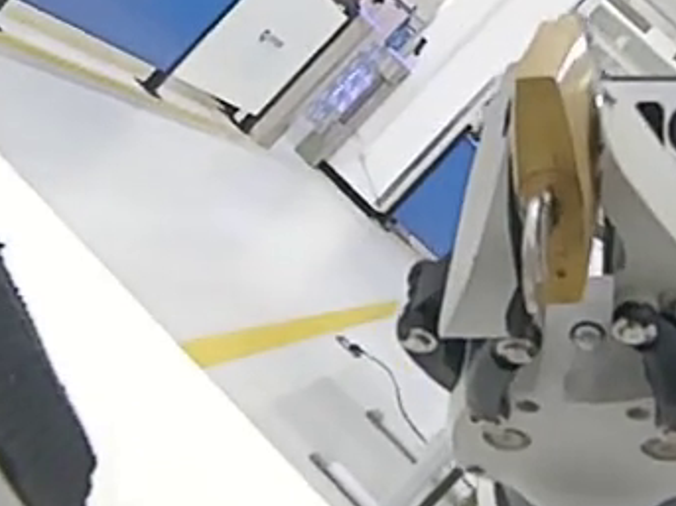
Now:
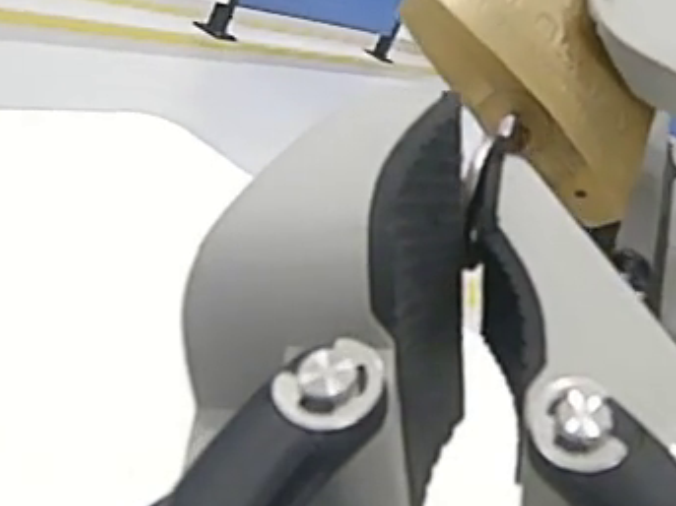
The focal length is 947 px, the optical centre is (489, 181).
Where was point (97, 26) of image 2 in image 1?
out of view
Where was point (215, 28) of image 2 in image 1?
out of view
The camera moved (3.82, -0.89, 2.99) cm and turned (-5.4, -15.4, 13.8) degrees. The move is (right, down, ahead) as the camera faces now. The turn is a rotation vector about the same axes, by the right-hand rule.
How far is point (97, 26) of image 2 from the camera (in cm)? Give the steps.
Same point in image 1: out of view, so can't triangulate
Depth by eye ≈ 298.2 cm
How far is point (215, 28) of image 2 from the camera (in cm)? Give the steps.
Same point in image 1: out of view, so can't triangulate
Depth by eye ≈ 369.4 cm
